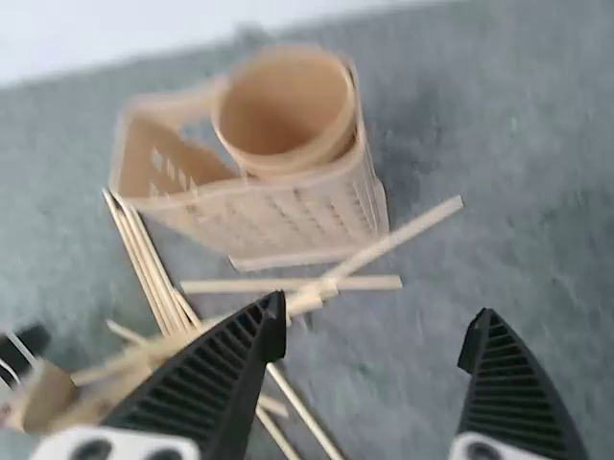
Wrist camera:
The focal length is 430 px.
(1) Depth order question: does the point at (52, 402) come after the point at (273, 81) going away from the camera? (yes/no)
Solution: Yes
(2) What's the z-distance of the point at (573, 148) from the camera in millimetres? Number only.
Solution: 347
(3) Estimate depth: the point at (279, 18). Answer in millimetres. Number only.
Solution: 483
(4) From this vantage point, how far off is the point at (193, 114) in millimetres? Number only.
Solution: 286
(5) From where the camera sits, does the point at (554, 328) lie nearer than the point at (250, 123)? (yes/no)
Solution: No
